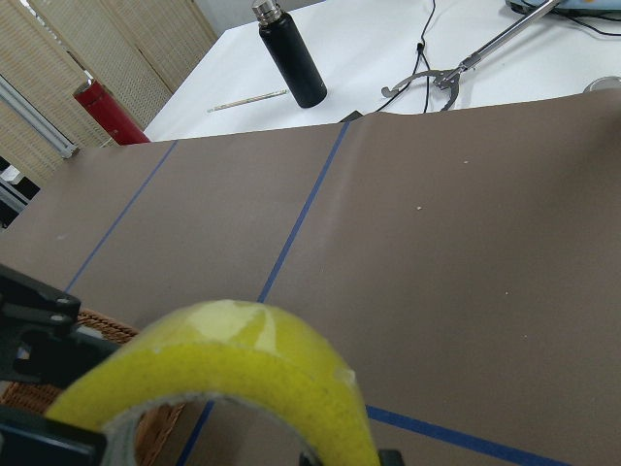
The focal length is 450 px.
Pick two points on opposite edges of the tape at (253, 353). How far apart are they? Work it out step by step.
Real span ≈ 8.3 cm
Edges: (75, 382), (356, 383)
Span in the image = √((356 − 75)² + (383 − 382)²) = 281 px
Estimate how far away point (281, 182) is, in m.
0.673
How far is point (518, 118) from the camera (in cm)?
53.8
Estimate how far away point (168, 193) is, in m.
0.804
